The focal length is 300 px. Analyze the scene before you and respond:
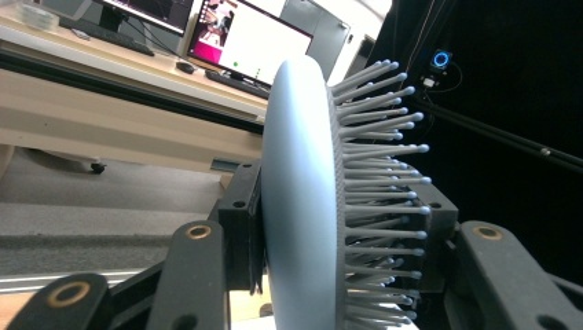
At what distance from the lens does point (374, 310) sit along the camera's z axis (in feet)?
0.265

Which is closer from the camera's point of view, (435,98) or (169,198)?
(435,98)

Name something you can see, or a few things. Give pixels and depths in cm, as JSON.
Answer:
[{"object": "brush", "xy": [303, 200], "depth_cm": 7.3}]

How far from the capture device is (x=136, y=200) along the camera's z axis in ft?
5.215

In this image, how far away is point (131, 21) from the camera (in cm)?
147.4

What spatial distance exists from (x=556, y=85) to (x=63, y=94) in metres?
1.692

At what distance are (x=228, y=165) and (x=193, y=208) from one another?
41.7cm

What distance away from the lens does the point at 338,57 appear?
485.2 centimetres

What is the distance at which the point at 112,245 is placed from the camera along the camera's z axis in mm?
1255

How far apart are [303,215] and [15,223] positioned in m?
1.540

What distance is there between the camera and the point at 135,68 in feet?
3.536

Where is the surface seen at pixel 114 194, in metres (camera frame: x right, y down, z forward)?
(-0.928, 0.154, 1.553)

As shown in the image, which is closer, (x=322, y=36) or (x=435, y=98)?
(x=435, y=98)

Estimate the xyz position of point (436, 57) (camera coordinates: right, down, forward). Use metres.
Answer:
(0.643, -0.482, 1.322)

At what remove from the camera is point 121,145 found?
1.233 m

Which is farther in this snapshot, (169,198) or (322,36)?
(322,36)

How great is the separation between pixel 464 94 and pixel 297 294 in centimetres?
141.5

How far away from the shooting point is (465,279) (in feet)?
0.235
